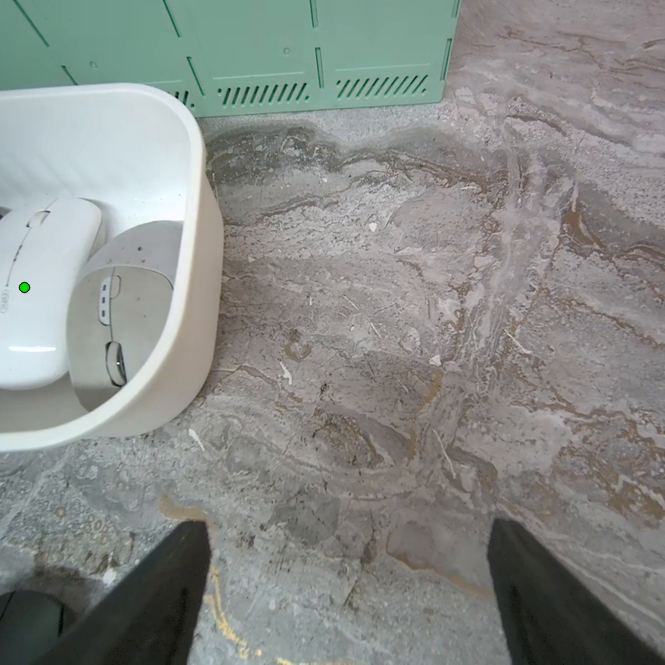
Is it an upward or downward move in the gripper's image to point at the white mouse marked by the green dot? up
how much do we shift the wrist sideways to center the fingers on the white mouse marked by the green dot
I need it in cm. 17.5 left
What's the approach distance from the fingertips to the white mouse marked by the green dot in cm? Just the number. 11.7
